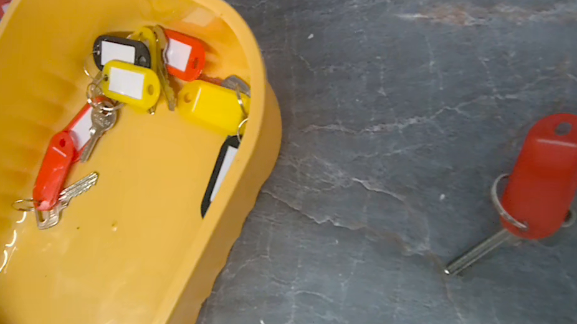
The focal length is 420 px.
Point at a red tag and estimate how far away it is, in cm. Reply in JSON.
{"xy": [554, 155], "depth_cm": 16.0}
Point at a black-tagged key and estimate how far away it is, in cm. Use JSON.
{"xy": [110, 49], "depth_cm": 25.4}
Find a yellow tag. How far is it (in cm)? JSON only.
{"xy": [131, 83], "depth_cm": 24.4}
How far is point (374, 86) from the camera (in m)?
0.204
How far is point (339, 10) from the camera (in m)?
0.219
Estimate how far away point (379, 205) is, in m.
0.192
